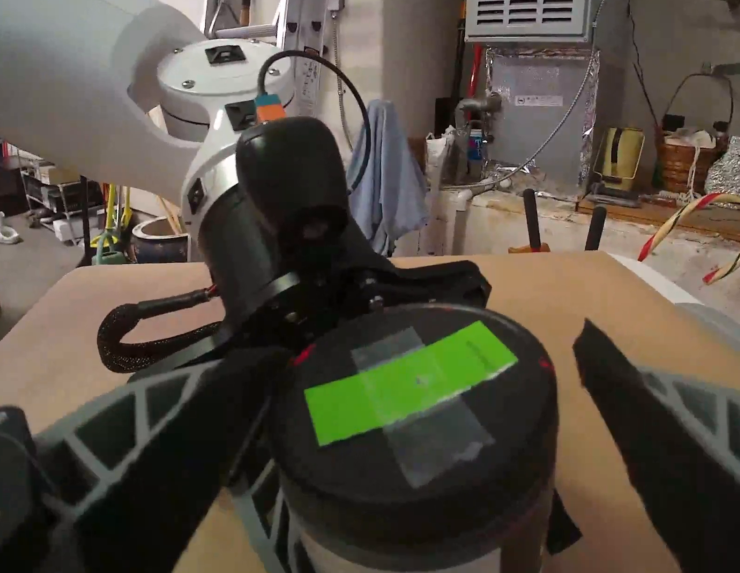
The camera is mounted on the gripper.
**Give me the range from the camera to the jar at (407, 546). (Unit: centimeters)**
8.4 centimeters

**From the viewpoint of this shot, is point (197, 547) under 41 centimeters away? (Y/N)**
Y

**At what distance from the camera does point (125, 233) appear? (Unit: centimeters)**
226.1 centimeters

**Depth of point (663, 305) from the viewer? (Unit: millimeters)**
305 millimeters

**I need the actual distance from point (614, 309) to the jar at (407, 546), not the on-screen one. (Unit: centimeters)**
27.7 centimeters

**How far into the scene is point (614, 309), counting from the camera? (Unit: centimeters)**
30.3 centimeters

